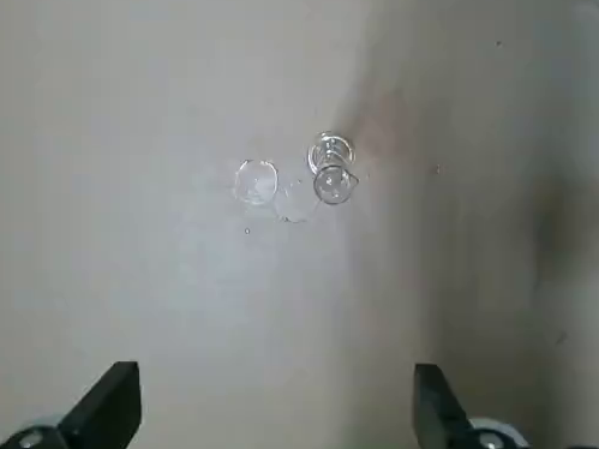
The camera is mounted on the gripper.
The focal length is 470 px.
Operator: is the camera less than 1 metre away from the spot at (174, 13)
(Y/N)
Robot: Y.
Operator: Less than 0.4 metres between the lens and the spot at (238, 239)? (Y/N)
Robot: N.
Operator: Now find how far the spot at (238, 239) is from the spot at (108, 229). (in m) Digits only.
Robot: 0.172
